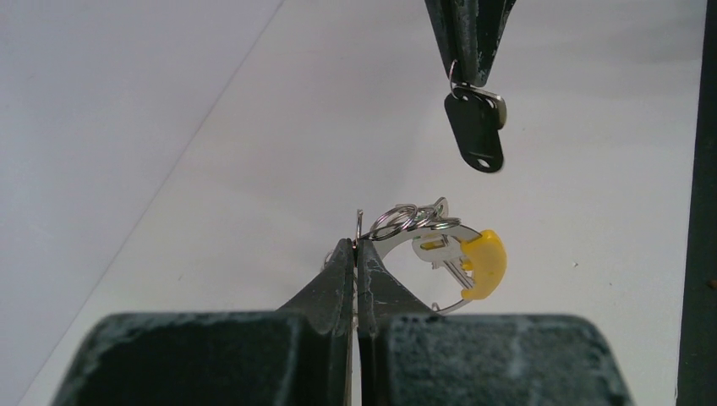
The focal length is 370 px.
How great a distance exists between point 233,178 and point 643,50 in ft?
1.744

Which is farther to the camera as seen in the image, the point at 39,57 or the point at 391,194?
the point at 39,57

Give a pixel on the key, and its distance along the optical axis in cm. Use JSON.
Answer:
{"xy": [476, 128], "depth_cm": 15.0}

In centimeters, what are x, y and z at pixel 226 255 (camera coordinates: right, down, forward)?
(-17.9, 6.6, 48.1)

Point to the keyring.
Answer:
(424, 233)

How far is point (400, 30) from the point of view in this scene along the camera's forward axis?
560mm

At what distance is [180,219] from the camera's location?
561 millimetres

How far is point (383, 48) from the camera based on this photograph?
0.557 m

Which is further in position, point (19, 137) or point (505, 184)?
point (19, 137)

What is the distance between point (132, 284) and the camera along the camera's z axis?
0.534m

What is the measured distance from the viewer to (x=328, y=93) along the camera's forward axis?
560mm

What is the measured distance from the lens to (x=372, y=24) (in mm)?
602

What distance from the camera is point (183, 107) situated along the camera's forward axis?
2.119 feet

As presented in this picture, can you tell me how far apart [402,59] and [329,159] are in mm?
184

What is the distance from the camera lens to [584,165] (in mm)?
337

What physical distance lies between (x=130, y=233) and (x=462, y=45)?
0.638 metres

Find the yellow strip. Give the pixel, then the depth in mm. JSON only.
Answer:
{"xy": [485, 263], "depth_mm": 175}

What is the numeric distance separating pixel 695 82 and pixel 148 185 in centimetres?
73.1

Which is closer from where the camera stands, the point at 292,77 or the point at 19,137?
the point at 19,137

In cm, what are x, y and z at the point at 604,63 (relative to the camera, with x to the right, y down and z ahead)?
(25.6, -15.0, 38.0)
